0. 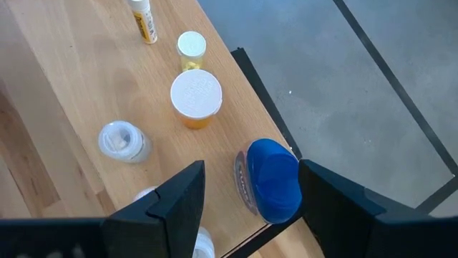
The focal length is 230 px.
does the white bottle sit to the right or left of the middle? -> left
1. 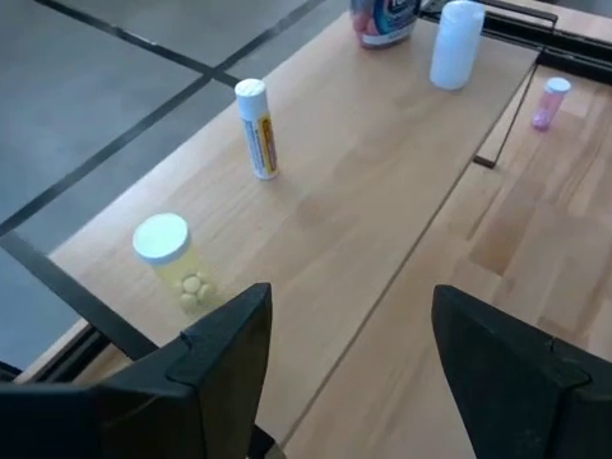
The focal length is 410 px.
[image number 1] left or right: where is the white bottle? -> right
